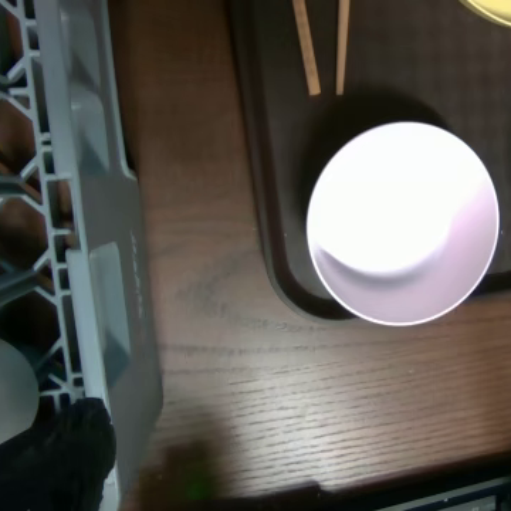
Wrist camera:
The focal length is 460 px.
Which way does the bowl at (400, 227) travel if it's shoved inward, toward the photo's middle, right or left?
left

Cropping away the half of the image without the bowl at (400, 227), which half would be kept, right or left?
right

